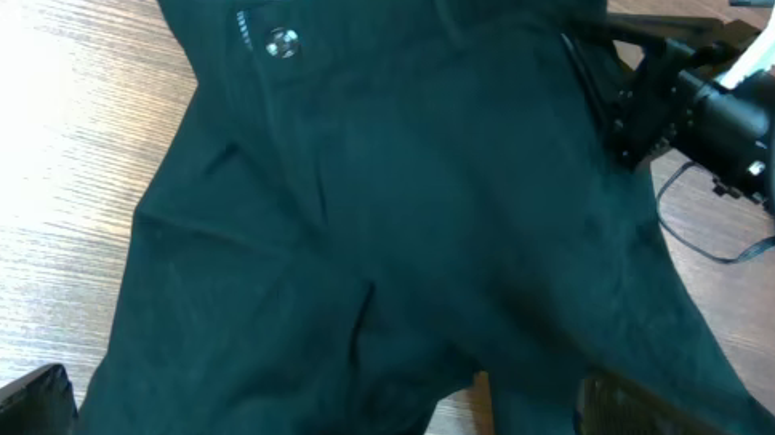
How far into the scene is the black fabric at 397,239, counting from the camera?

Close to 31.6 centimeters.

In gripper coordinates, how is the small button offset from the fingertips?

Move the gripper 2.5 centimeters left, 2.9 centimeters up and 23.1 centimeters forward.

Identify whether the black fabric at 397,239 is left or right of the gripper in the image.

From what I can see, right.

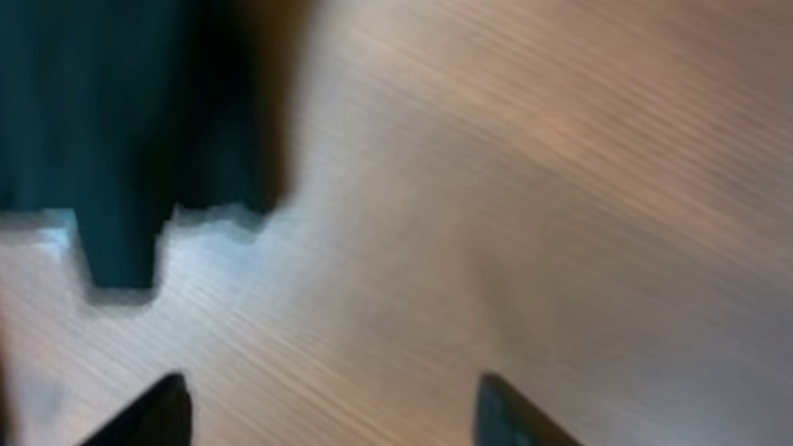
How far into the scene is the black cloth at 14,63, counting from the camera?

Close to 15.8 centimeters.

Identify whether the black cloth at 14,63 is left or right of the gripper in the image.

From what I can see, left.

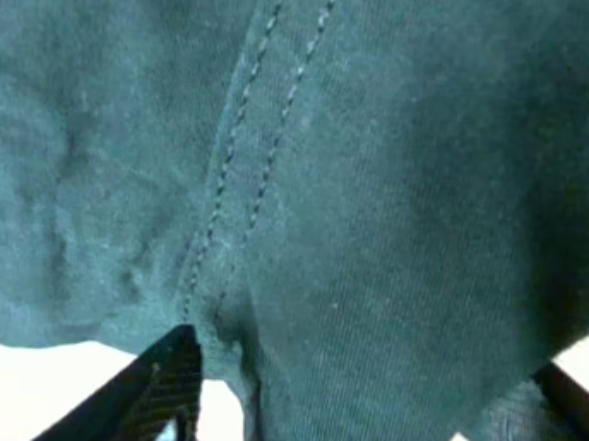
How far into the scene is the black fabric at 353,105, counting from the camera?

Close to 9.1 centimeters.

